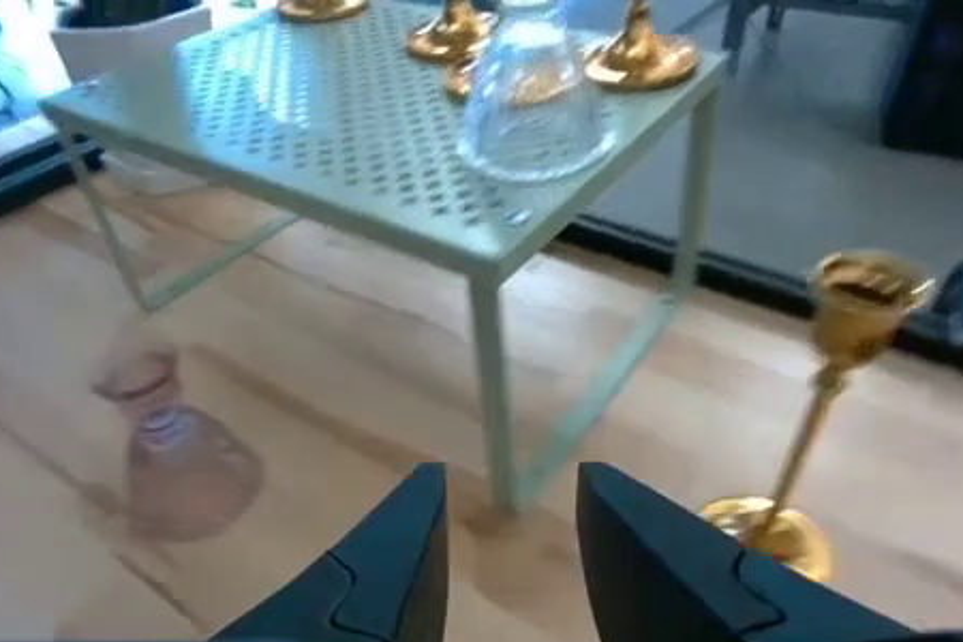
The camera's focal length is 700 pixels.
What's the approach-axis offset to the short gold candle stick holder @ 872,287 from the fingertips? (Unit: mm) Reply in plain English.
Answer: To be level with the short gold candle stick holder @ 872,287, the gripper must still advance 121 mm.
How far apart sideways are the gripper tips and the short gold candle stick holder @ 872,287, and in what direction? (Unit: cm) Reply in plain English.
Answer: Lining my fingers up with the short gold candle stick holder @ 872,287 takes a sideways move of 12.0 cm to the right.
